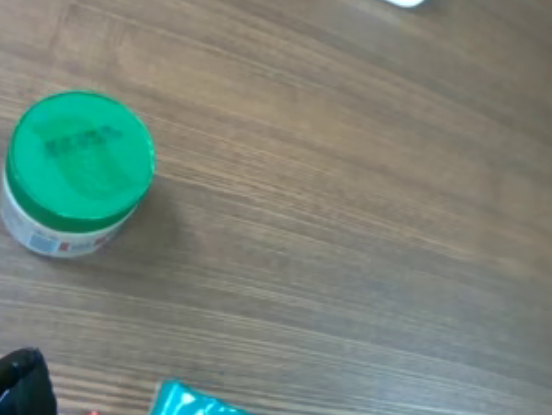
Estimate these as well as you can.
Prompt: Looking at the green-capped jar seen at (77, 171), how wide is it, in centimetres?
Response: 6 centimetres

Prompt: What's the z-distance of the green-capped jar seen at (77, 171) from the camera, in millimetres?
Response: 278 millimetres

